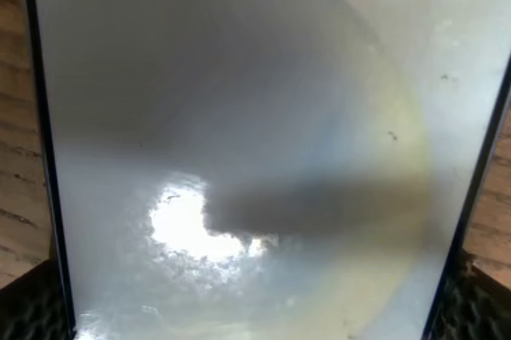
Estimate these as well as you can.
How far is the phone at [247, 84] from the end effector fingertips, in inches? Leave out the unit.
2
